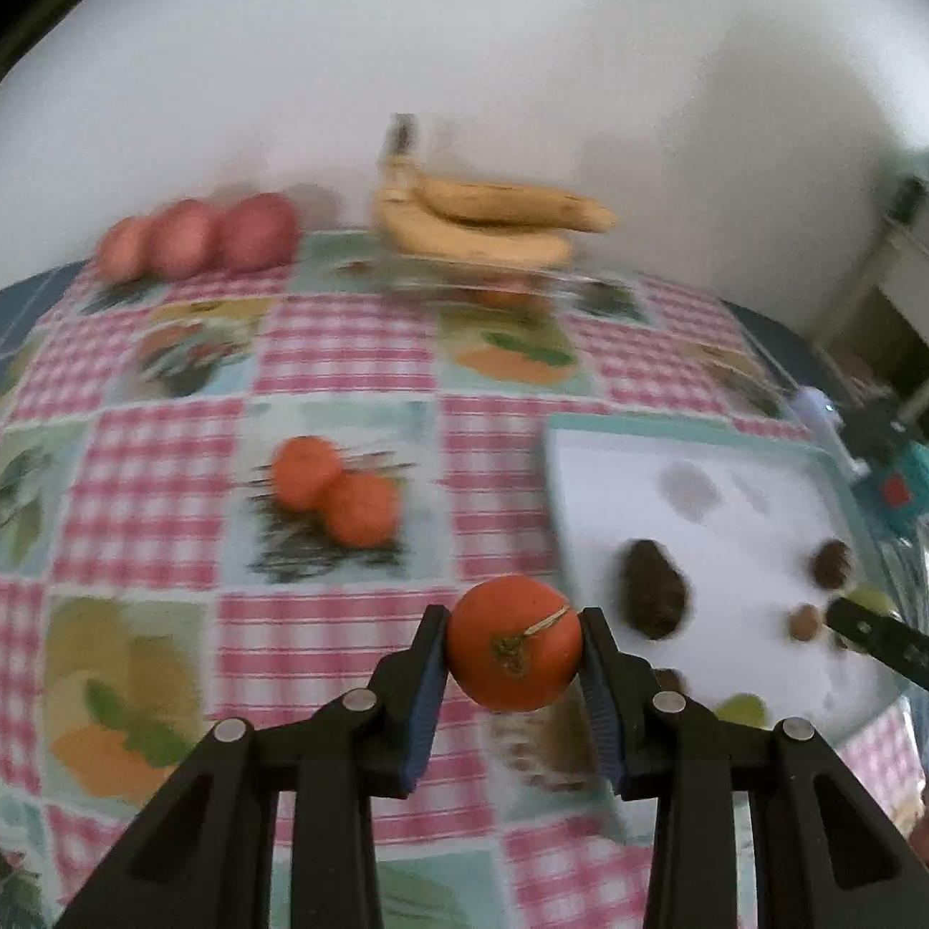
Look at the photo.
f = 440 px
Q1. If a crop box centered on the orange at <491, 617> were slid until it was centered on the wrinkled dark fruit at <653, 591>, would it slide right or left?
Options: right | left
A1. right

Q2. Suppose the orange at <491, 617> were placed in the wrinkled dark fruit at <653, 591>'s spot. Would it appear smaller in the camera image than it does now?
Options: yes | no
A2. yes

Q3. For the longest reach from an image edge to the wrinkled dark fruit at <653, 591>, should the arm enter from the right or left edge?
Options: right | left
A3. left

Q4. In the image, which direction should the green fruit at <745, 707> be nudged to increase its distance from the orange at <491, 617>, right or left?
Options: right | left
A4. right

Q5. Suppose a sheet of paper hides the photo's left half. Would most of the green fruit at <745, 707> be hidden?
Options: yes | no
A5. no

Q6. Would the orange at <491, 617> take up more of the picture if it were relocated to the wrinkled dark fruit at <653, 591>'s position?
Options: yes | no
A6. no

